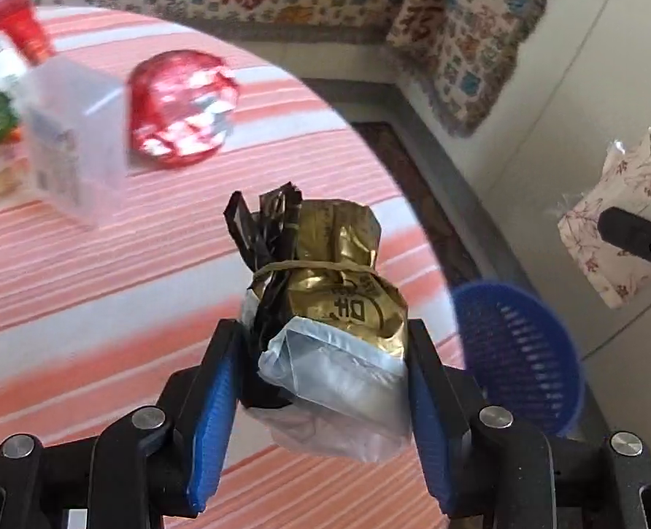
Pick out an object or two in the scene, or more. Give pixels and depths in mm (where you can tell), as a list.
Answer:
- blue mesh basket [520,354]
- red wrapper [20,30]: 234 mm
- clear plastic box [71,150]
- red foil packet [185,114]: 278 mm

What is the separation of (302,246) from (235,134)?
0.235 m

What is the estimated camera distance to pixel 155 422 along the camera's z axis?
77mm

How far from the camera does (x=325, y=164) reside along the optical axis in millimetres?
345

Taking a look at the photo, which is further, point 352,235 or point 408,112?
point 408,112

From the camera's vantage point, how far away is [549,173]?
2.719ft

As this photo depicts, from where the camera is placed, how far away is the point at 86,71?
0.190 m

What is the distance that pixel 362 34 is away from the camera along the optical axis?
41.34 inches

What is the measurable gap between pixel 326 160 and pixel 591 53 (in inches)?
25.98

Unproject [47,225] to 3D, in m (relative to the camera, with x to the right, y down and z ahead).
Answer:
(-0.168, -0.021, 0.239)

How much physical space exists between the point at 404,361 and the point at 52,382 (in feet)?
0.574

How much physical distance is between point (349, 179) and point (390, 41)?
81.0cm

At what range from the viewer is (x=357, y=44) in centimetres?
107.2

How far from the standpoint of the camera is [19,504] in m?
0.054

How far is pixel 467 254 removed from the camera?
1085 millimetres

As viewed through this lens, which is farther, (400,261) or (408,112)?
(408,112)

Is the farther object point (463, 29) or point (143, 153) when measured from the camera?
point (463, 29)

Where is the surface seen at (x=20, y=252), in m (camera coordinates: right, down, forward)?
(-0.177, -0.003, 0.222)
